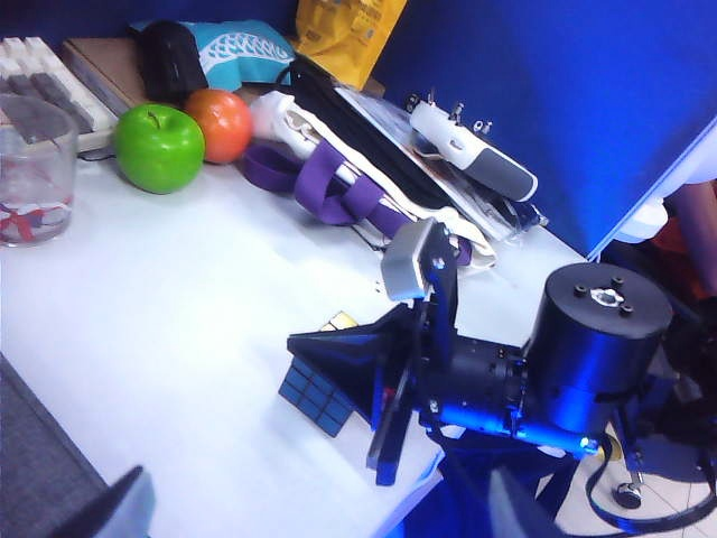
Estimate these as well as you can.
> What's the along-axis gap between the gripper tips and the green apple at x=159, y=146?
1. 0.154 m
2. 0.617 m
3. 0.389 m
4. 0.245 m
3.
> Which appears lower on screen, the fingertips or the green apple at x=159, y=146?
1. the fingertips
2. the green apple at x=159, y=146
1.
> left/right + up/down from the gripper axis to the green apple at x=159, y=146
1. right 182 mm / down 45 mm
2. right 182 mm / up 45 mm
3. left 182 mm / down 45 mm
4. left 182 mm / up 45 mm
3.
